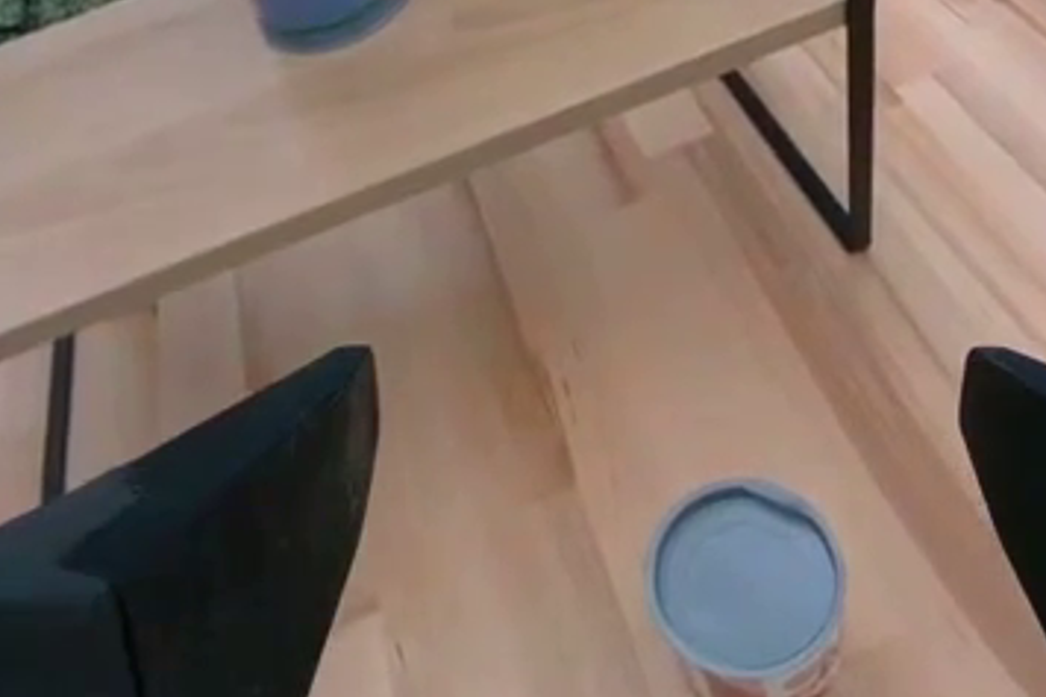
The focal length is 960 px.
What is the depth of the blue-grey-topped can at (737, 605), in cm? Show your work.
Physical span ≈ 6.1 cm
Edge pixels: (669, 640), (840, 555)
Span in the image = √((840 - 669)² + (640 - 555)²) = 191 px
Depth = focal length × physical span / span in the image = 960 × 6.1 / 191 = 30.7 cm
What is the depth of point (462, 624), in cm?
37.1
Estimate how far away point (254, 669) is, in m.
0.077
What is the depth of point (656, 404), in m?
0.419
